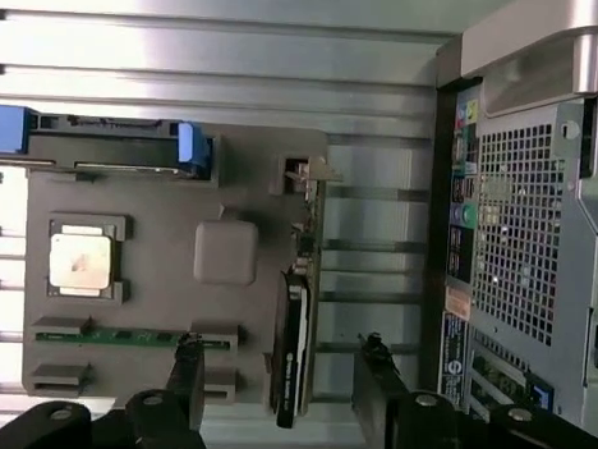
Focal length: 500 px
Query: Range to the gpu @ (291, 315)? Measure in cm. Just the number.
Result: 30.5
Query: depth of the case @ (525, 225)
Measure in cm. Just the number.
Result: 28.3
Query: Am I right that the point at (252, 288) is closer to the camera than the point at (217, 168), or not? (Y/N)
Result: N
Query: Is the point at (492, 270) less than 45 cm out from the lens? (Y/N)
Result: Y
